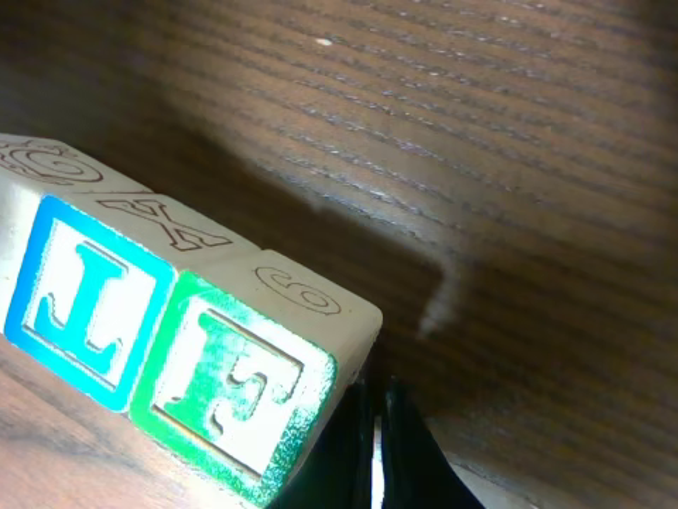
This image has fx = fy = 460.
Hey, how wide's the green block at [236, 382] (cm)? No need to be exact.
Close to 3cm.
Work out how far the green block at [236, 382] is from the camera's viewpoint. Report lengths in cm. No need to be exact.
Roughly 7cm from the viewpoint.
